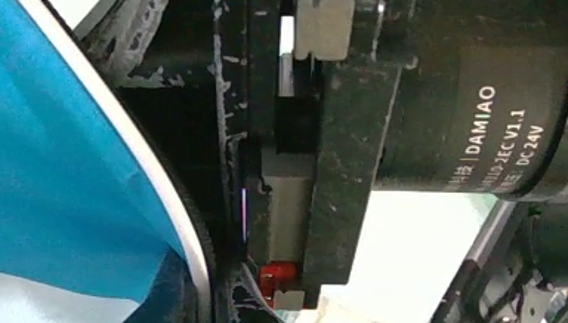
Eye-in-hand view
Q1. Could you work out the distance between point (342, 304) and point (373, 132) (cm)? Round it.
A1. about 27 cm

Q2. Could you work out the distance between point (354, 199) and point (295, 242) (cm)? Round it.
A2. about 2 cm

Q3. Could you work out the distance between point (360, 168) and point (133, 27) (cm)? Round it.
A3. about 5 cm

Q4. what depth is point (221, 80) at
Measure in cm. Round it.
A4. about 10 cm

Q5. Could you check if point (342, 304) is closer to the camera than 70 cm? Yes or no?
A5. yes

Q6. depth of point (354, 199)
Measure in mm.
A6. about 114 mm

